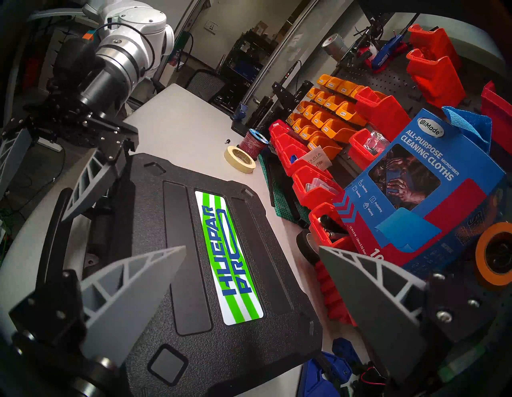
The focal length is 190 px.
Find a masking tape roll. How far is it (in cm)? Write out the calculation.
Position in the image: (235, 156)
Endpoints: (225, 150), (254, 169)
Apparent span = sqrt((254 - 225)**2 + (169 - 150)**2) = 35 px
Real span ~ 11.1 cm
Distance from the camera = focal length * real span / apparent span = 190 * 11.1 / 35 = 60.3 cm
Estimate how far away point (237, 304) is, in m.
0.175
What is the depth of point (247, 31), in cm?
364.4
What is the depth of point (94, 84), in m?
0.165
